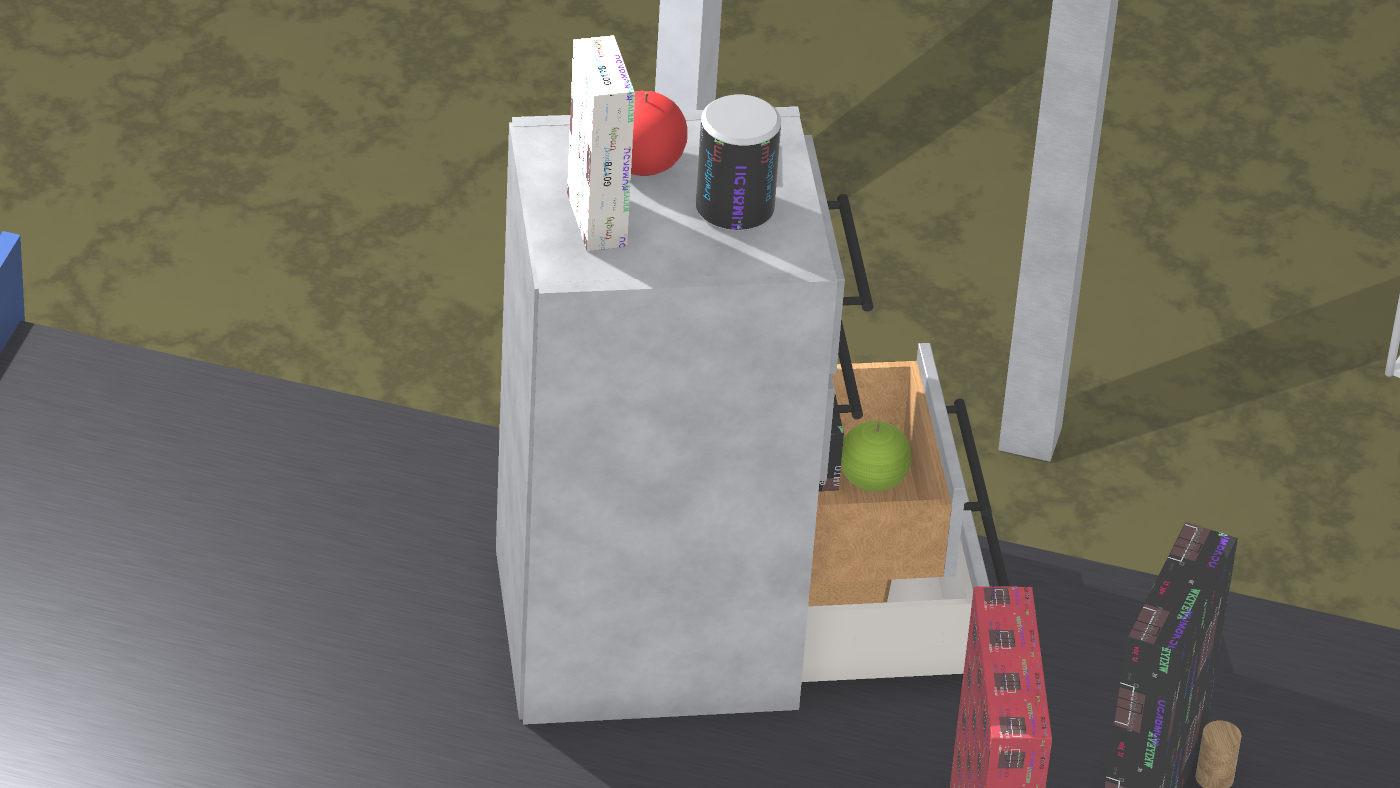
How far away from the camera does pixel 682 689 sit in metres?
4.840

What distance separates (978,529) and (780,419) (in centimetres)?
176.6

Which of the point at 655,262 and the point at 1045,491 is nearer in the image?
the point at 655,262

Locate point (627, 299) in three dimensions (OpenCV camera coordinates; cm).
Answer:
(-6.7, -8.7, 449.5)

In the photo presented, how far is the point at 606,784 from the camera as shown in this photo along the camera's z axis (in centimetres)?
478.8

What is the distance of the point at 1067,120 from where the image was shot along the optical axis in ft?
19.980

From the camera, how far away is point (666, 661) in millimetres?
4811

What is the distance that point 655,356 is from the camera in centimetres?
454.5

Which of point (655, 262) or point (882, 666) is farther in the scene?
point (882, 666)

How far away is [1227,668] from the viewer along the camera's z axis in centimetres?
495.5

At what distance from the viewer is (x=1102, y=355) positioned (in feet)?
21.745

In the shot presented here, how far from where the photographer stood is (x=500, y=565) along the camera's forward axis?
498.5cm

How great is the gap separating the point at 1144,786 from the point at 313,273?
7.452 feet

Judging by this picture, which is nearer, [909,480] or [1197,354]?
[909,480]

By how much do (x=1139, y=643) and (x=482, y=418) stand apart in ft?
6.658

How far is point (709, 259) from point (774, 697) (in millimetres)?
547

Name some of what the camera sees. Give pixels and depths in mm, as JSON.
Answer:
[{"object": "box", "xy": [600, 142], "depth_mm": 4444}]

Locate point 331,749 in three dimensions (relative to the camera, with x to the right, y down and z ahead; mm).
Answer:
(-362, 349, 4805)
